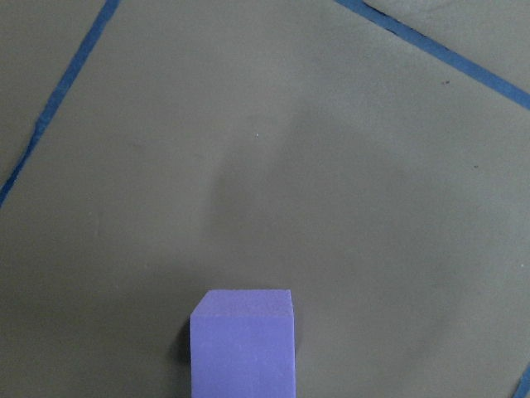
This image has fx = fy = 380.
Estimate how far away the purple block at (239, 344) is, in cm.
21.0
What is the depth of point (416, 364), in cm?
27.8
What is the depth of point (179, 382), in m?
0.282
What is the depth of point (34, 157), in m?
0.286
